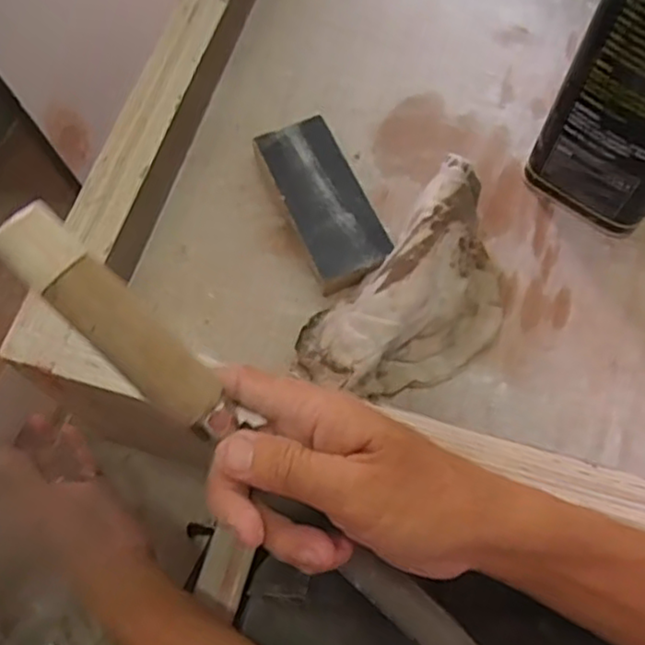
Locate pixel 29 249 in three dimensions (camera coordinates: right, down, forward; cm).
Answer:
(-11.0, -2.8, 25.3)

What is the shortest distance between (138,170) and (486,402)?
263 millimetres

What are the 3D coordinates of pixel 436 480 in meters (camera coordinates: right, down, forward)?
(0.045, 0.063, 0.267)

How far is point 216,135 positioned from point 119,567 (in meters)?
0.312

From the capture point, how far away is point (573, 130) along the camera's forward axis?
0.405 metres

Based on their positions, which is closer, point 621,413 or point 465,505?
point 465,505

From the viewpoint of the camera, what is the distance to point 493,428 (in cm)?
40.3

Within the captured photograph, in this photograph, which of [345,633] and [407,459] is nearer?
[407,459]

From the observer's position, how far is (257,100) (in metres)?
0.512

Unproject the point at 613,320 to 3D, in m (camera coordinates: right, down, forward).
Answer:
(0.184, -0.001, 0.426)

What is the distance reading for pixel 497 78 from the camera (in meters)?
0.507

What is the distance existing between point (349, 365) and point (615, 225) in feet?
0.704

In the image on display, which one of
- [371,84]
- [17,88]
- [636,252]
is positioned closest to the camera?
[636,252]

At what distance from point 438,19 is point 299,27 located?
11.0 centimetres

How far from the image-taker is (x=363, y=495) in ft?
0.858

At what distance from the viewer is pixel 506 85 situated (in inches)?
19.96

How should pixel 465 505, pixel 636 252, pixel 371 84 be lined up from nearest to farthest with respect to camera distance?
pixel 465 505
pixel 636 252
pixel 371 84

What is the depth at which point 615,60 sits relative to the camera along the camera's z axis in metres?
0.350

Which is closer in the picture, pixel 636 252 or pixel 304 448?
pixel 304 448

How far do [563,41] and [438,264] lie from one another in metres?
0.252

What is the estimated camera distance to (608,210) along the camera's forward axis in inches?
17.18

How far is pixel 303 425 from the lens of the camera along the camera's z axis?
0.282 metres

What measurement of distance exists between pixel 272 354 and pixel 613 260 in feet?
0.772
